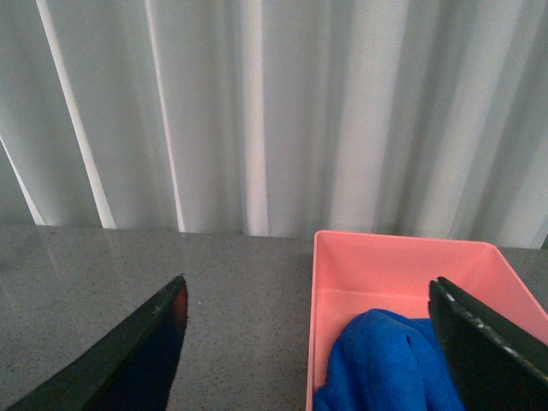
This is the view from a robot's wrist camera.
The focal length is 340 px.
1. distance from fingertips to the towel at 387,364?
approximately 25.8 cm
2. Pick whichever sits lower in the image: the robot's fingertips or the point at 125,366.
the point at 125,366
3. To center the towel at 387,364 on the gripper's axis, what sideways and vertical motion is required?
9.5 cm right, 20.7 cm down
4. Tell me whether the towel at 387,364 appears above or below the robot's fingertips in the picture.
below
